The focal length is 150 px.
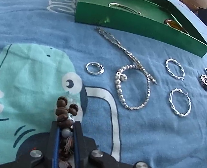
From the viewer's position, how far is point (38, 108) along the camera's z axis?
0.408 feet

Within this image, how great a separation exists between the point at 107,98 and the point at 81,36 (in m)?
0.096

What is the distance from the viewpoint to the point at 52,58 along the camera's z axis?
0.513 ft

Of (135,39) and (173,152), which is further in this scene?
(135,39)

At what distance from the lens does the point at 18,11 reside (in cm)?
19.1

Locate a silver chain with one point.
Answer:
(119, 44)

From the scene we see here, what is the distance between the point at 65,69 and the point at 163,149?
0.461 ft

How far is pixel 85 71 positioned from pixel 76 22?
0.093m

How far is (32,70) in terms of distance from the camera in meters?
0.141

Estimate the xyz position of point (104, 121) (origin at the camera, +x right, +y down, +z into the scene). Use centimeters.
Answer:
(0.2, 3.6, 13.9)

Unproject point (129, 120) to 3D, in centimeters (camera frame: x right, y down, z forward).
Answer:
(2.8, 3.7, 14.8)

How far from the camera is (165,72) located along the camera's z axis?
203mm

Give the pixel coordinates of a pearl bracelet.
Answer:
(119, 88)

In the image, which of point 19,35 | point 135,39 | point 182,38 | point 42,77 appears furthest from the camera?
point 182,38

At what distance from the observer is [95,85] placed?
15.6 centimetres

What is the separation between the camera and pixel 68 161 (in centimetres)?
9.8

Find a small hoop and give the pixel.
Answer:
[88, 68]

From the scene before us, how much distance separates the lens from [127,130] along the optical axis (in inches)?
5.60

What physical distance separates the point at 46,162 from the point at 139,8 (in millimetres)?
361

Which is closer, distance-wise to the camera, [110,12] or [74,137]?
[74,137]
